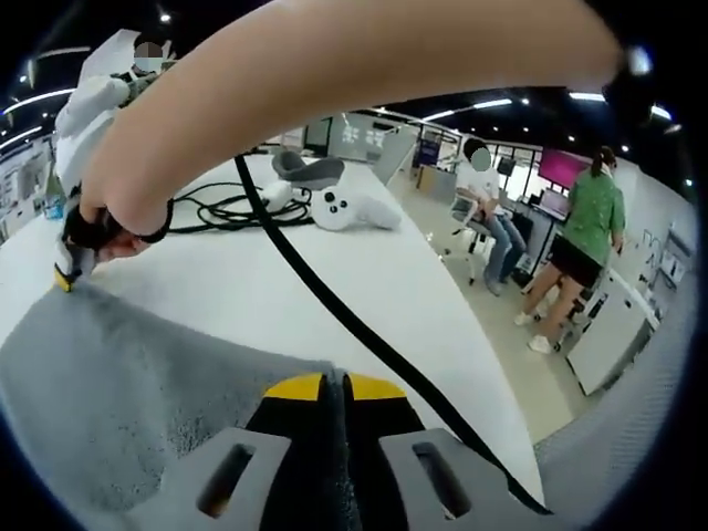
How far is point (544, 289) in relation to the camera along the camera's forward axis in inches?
53.90

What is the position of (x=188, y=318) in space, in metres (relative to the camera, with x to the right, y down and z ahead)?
(-0.114, 0.036, 0.141)

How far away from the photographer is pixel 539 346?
4.058 feet

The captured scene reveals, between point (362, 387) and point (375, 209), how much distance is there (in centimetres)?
28.1

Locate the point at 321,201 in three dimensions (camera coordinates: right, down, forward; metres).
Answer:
(-0.033, -0.094, 0.318)

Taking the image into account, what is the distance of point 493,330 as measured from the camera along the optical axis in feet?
4.65

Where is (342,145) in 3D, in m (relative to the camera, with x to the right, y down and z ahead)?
(-0.063, -3.112, 5.318)

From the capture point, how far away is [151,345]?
0.11 m

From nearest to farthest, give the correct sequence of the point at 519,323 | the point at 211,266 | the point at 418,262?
the point at 211,266, the point at 418,262, the point at 519,323

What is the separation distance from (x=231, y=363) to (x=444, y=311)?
180mm

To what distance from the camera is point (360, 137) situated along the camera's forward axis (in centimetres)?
524.6

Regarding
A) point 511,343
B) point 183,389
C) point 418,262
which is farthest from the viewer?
point 511,343

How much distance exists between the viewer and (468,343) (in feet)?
0.55

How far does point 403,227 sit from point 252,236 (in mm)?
245

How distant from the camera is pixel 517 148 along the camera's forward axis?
13.671ft

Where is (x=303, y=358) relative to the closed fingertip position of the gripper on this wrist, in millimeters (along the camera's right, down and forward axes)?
(-23, 5, 12)

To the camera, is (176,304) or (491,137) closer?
(176,304)

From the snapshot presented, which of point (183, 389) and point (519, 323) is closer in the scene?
point (183, 389)

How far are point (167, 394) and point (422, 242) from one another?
0.35m

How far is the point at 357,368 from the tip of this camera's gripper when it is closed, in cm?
2.0

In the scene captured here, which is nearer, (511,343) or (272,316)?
(272,316)

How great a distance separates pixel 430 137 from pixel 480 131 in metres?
1.65

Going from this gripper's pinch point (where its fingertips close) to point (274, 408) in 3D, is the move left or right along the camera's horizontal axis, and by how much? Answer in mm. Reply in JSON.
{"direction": "left", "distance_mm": 24}

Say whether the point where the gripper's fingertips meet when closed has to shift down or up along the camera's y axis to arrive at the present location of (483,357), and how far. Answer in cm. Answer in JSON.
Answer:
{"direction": "down", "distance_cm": 2.0}

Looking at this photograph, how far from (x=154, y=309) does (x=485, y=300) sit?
210.3 cm

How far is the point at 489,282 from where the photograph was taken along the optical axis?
186.5 cm

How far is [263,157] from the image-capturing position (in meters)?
1.09
